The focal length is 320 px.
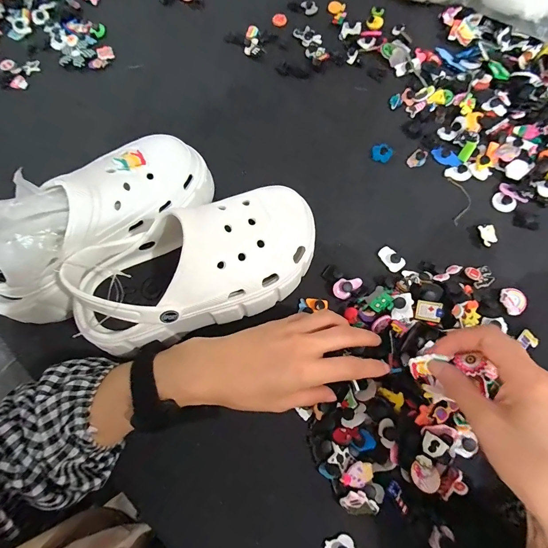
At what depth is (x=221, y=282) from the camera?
28.3 cm

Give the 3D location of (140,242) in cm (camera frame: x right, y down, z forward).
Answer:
(-12.1, -2.8, 28.8)

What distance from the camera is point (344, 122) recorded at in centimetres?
43.1

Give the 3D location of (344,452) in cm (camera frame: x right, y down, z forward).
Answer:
(6.5, 16.5, 29.2)

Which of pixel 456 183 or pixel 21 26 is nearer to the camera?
pixel 456 183

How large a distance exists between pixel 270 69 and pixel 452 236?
34.4cm

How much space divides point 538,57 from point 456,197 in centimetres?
25.4

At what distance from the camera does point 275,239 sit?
300 millimetres

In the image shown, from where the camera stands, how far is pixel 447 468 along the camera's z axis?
0.957ft

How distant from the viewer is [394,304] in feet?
1.06

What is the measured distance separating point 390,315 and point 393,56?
0.38 metres

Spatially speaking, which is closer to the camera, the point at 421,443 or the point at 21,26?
the point at 421,443

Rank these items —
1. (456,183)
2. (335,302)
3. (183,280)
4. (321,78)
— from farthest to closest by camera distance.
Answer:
(321,78)
(456,183)
(335,302)
(183,280)

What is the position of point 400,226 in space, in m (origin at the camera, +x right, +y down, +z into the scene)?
(0.152, -0.057, 0.378)

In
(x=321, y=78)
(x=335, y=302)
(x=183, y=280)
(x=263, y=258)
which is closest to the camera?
(x=183, y=280)

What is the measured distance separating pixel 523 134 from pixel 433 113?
11.1 centimetres

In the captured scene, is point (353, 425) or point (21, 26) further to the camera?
point (21, 26)

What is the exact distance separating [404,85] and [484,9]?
0.18 meters

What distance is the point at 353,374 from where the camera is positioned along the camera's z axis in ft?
0.88

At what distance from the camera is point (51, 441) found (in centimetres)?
23.9

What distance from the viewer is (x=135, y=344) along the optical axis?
0.935 ft

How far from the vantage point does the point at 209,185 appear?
1.173 feet

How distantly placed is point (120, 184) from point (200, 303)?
13.7 cm
